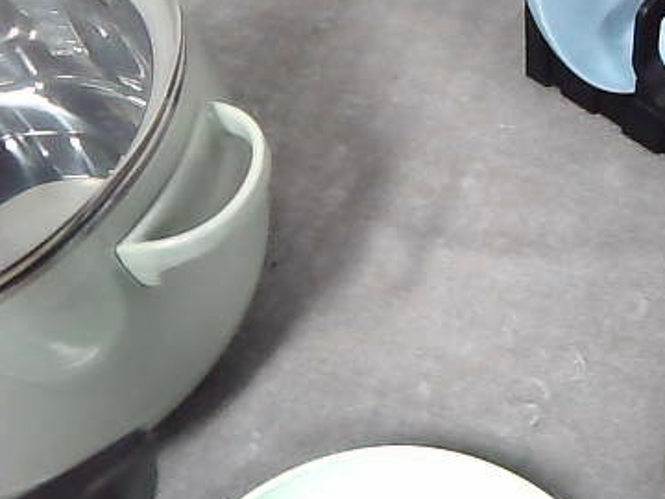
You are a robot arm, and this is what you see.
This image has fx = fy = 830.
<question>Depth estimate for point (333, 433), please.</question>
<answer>373 mm</answer>
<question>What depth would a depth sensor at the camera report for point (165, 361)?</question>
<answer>345 mm</answer>
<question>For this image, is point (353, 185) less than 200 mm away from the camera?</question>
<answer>no</answer>
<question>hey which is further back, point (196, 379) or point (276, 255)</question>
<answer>point (276, 255)</answer>
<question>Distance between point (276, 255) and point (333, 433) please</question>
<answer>103 mm</answer>
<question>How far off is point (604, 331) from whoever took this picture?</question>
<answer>372 mm</answer>
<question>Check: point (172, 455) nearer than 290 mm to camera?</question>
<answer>no</answer>
